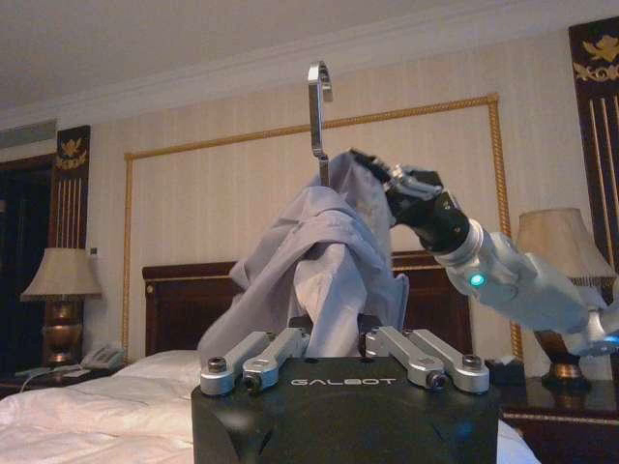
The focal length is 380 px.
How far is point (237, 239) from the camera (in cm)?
234.6
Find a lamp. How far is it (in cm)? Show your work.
Position in the image: (63, 280)
Endpoints: (43, 339), (78, 248)
Span in the image = √((78 − 43)² + (339 − 248)²) = 97 px
Physical span ≈ 59.2 cm
Depth = focal length × physical span / span in the image = 380 × 59.2 / 97 = 231.9 cm
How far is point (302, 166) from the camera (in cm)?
227.2
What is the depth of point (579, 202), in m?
1.814
